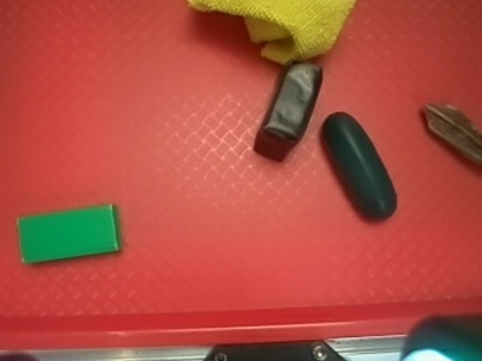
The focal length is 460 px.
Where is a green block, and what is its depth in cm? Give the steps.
Position in the image: (60, 235)
Edge pixels: (19, 240), (118, 227)
Size in the image = √((118 - 19)² + (240 - 227)²) = 100 px
Actual size ≈ 6.7 cm
Depth = focal length · actual size / size in the image = 460 · 6.7 / 100 = 30.8 cm
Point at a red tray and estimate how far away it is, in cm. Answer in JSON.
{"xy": [125, 97], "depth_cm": 31.3}
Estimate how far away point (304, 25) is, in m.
0.275
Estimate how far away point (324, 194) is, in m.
0.310
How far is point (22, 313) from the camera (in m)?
0.301
